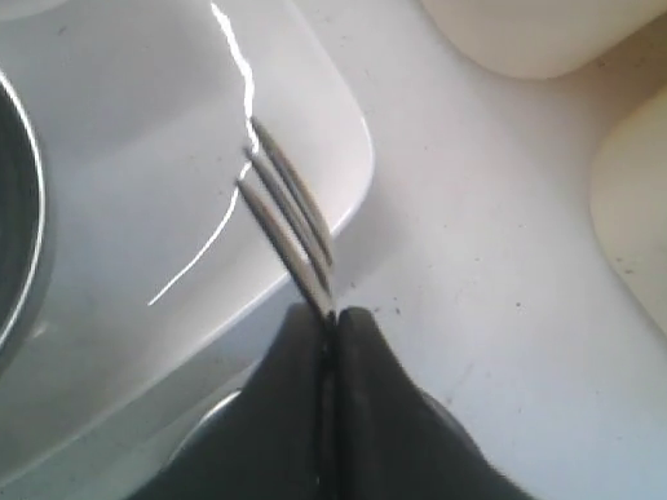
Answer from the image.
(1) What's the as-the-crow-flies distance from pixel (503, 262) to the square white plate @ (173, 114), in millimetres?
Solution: 135
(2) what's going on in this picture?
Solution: a dark gripper is holding a metal fork above a white surface with a glossy white dish and some cream-colored items around it.
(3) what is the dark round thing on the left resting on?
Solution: the glossy white dish
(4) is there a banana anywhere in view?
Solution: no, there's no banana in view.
